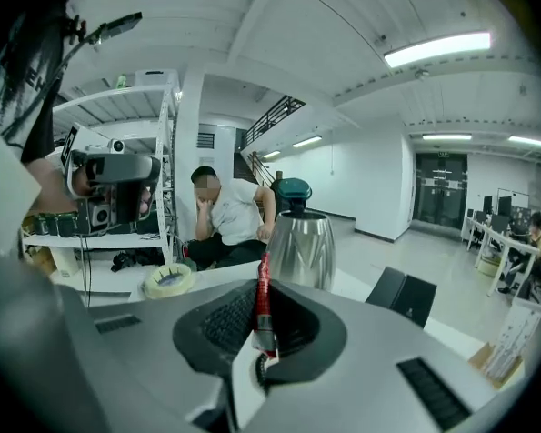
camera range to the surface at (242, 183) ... 1025 mm
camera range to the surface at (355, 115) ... 2479 mm
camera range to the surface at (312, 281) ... 210 mm
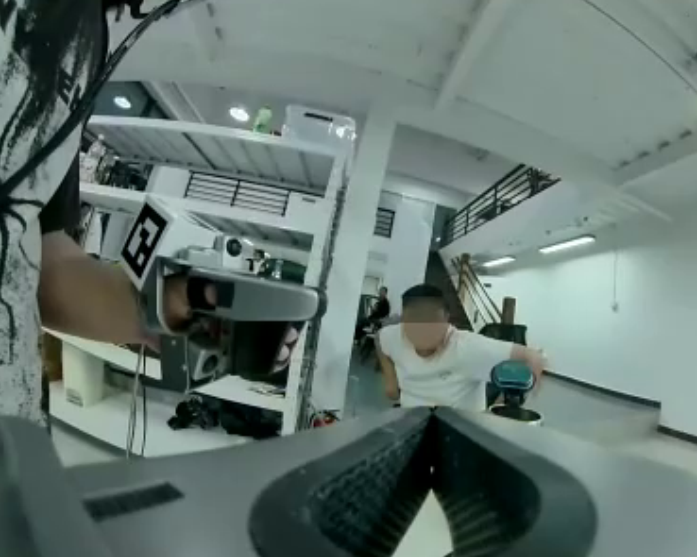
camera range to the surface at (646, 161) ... 1529 mm
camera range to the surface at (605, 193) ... 2073 mm
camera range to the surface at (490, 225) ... 4873 mm
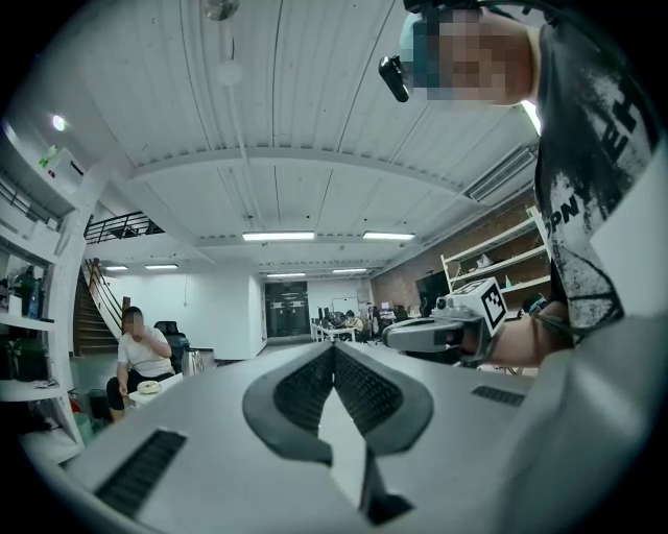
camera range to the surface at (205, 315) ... 3426 mm
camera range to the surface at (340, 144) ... 1515 mm
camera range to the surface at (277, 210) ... 2493 mm
